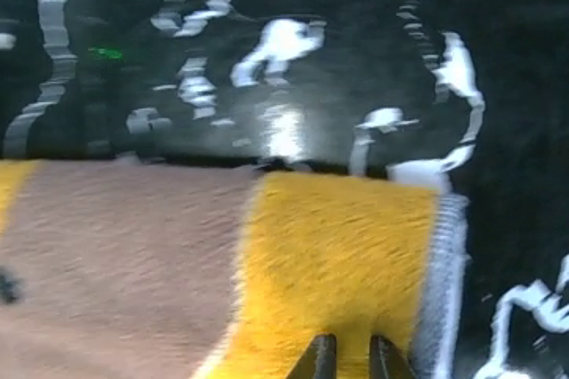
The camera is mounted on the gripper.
Is the gripper to the left of the cloth seen at [46, 305] in the image? Answer yes or no. no
what depth is the cloth seen at [46, 305] at
(in cm) No need to be exact. Leave out the unit. 16
